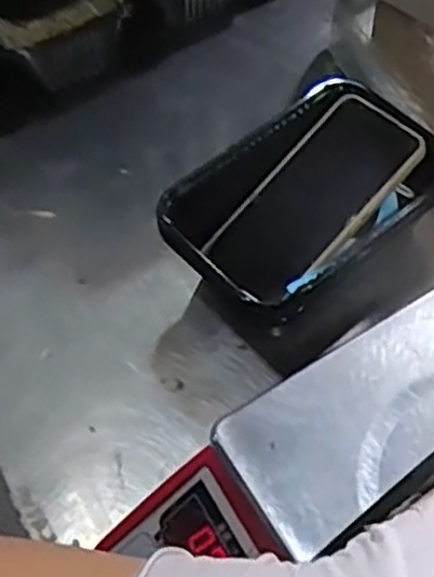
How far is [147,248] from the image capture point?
606mm

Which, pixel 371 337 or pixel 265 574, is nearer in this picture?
pixel 265 574

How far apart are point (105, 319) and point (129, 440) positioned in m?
0.093

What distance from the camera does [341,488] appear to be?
1.249 feet

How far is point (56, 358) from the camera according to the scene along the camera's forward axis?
0.556 metres

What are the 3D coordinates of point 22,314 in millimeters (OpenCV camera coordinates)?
(-137, 18, 583)

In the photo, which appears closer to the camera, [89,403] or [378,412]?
[378,412]

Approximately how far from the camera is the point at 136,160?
2.113 ft

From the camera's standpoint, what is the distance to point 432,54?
0.523 meters

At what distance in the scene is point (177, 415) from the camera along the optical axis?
52.7 cm

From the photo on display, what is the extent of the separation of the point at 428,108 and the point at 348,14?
13.0 centimetres

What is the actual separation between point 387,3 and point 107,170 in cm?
25.1

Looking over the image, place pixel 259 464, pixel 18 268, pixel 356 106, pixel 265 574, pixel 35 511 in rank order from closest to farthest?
pixel 265 574
pixel 259 464
pixel 35 511
pixel 356 106
pixel 18 268

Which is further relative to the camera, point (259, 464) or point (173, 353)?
point (173, 353)

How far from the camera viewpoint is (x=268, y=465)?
0.393 meters

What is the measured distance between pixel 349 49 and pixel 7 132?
0.289m

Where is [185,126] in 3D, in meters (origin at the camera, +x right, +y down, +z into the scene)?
(-0.025, -0.131, 0.654)

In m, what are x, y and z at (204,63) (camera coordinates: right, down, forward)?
(-0.010, -0.196, 0.700)

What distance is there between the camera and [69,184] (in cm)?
66.3

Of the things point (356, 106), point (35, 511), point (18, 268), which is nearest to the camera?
point (35, 511)

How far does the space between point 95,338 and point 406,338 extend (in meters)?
0.234

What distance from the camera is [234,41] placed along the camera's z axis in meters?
0.726

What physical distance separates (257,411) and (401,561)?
149 millimetres
